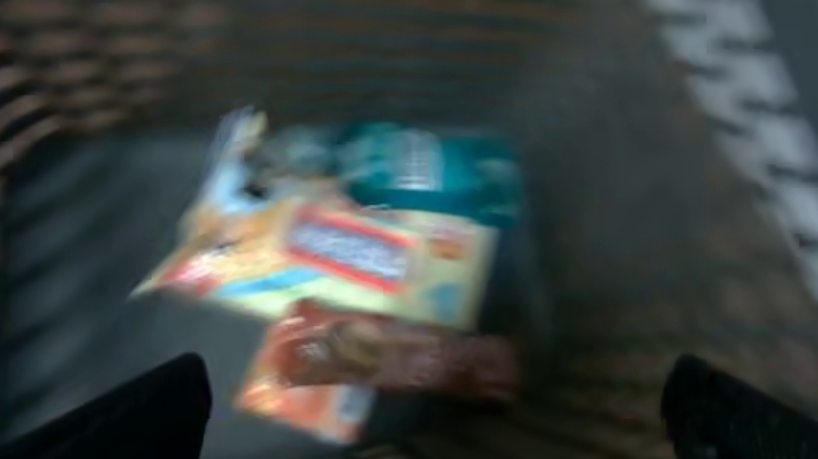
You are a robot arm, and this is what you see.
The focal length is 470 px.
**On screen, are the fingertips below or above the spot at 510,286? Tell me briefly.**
In the picture, the fingertips are below the spot at 510,286.

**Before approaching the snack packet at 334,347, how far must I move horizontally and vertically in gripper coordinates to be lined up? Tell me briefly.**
Go 5.9 cm to the left and 12.4 cm down.

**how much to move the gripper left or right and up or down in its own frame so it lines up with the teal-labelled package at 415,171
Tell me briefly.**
It's 1.2 cm to the left and 4.8 cm down.

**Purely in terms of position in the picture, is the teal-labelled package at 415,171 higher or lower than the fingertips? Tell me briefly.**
In the picture, the teal-labelled package at 415,171 appears higher than the fingertips.

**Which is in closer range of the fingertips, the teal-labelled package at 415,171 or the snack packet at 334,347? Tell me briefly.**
The snack packet — that one's closer.

